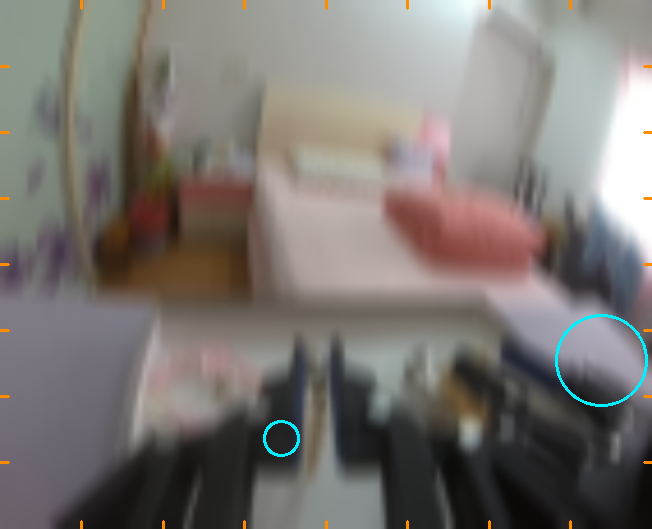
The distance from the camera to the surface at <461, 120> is 2.13 metres.
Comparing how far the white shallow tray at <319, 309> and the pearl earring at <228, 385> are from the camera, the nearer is the pearl earring.
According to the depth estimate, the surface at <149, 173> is 1.56 metres from the camera.
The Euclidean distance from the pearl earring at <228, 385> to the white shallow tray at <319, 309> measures 0.10 metres.
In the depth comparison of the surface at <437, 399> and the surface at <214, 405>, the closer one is the surface at <214, 405>.
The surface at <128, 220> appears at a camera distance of 1.38 metres.
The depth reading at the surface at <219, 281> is 1.46 metres.
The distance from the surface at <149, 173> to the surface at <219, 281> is 0.87 metres.
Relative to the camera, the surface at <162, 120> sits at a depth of 1.42 metres.
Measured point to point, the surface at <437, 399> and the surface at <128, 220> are 1.72 metres apart.
